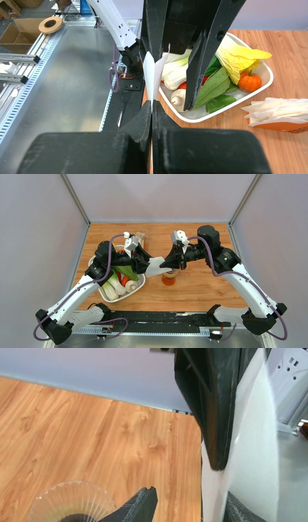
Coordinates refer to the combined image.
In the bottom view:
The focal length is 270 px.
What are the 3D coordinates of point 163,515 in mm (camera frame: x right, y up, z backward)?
(21, -167, -546)

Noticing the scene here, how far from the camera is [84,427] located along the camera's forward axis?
70.4cm

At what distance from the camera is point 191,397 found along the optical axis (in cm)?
17.1

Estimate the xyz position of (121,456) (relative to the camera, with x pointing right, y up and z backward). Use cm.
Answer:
(-7.4, -5.3, -64.7)

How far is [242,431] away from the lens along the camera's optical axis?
122 mm

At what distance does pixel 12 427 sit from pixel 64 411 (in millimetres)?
124

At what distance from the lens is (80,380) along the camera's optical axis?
0.861 meters

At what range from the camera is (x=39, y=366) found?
0.849m

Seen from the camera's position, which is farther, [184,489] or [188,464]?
[188,464]

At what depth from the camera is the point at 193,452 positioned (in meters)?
0.689

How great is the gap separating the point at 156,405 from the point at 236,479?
771mm

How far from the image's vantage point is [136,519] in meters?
0.099

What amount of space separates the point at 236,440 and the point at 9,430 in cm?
65.0

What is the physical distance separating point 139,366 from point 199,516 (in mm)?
464

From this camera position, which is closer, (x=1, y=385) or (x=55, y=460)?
(x=55, y=460)

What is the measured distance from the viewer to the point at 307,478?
0.675m

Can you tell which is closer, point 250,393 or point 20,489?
point 250,393
